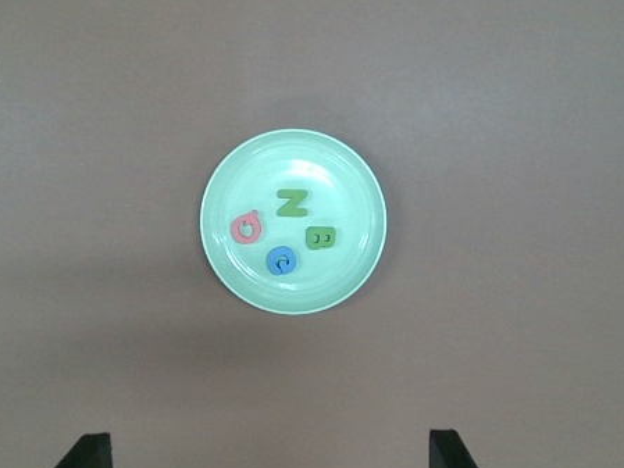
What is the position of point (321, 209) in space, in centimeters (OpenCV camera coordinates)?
(1.0, -2.7, 59.1)

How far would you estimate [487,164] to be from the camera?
1.929 feet

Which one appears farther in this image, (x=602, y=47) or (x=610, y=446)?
(x=610, y=446)

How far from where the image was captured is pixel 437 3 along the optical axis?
57.1 centimetres

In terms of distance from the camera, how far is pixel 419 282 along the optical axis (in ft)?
1.978

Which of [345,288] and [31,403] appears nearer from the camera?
[345,288]

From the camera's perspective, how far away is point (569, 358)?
61.0 cm

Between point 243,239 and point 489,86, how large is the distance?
1.024ft

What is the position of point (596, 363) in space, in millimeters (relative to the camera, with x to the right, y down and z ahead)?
(325, 148, 611)

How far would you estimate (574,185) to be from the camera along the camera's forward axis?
589 millimetres

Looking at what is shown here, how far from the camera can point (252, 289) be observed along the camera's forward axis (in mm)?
589

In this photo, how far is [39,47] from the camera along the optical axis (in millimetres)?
579

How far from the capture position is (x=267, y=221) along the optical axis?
0.593 metres

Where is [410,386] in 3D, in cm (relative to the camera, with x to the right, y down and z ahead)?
(11.3, 17.6, 61.6)

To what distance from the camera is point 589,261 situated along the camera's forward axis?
0.598 metres

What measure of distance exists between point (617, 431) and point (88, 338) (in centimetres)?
62.4

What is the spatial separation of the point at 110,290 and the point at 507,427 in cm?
48.4

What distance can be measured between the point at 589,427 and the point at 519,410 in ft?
0.282

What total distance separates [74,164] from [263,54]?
0.241 meters

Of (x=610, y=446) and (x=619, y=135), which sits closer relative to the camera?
(x=619, y=135)

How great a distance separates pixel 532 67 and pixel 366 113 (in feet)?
0.602
